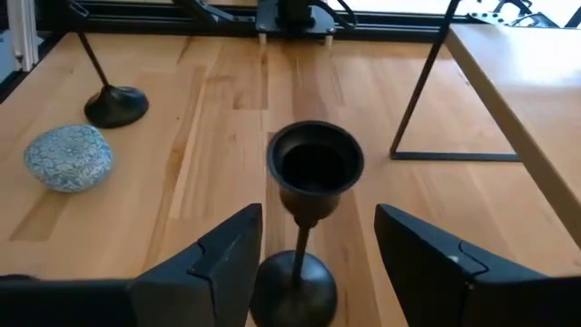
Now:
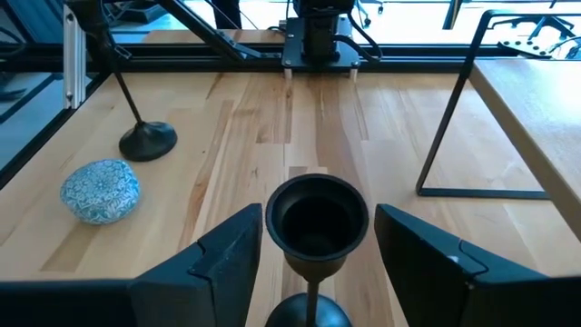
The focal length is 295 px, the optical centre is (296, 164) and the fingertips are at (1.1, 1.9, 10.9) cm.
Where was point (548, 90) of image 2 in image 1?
[516, 54]
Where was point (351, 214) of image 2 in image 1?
[346, 159]
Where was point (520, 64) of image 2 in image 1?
[491, 29]
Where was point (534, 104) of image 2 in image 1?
[503, 65]
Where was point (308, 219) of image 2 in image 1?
[301, 167]
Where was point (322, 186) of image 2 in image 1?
[319, 133]
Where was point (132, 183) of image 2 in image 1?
[104, 148]
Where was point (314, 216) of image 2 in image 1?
[307, 163]
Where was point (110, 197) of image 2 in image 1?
[81, 163]
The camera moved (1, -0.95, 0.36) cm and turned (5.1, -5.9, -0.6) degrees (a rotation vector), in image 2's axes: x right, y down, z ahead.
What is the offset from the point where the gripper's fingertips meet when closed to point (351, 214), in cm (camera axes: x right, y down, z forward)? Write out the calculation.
Match in image 1: (346, 159)
Lens distortion: small
Corrected for the turn = (346, 159) rotated by (-5.1, 5.9, 0.6) degrees = (378, 186)
Parallax in y = 186 − 214 = -28 px
Pixels from centre = 186 − 164 = 22 px
Depth = (focal length × move down − pixels from centre × move ahead) / parallax = (295 × (-0.95) − 22 × 0.36) / (-28) = (-280.25 − 7.92) / (-28) = -288.17 / (-28) = 10.3 cm
Right of the camera = (x − centre x) × depth / focal length = (351 − 296) × 10.3 / 295 = 1.9 cm
Down from the camera = (y − centre y) × depth / focal length = (214 − 164) × 10.3 / 295 = 1.7 cm
Offset = (right, down, depth) − fingertips = (1.9, 1.7, 10.3) − (1.1, 1.9, 10.9) = (0.8, -0.2, -0.6) cm
If I closed now, would that point be between the fingertips? yes
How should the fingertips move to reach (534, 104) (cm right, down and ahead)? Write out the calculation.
Match in image 1: (503, 65)
Lens distortion: small
Corrected for the turn = (503, 65) rotated by (-5.1, 5.9, 0.6) degrees = (547, 89)
Parallax in y = 89 − 104 = -15 px
Pixels from centre = 89 − 164 = -75 px
Depth = (focal length × move down − pixels from centre × move ahead) / parallax = (295 × (-0.95) − (-75) × 0.36) / (-15) = (-280.25 − (-27)) / (-15) = -253.25 / (-15) = 16.9 cm
Right of the camera ≈ 13.8 cm
Down from the camera ≈ -3.5 cm
Offset = (right, down, depth) − fingertips = (13.8, -3.5, 16.9) − (1.1, 1.9, 10.9) = (12.7, -5.4, 6.0) cm
If I closed now, would that point be between the fingertips? no
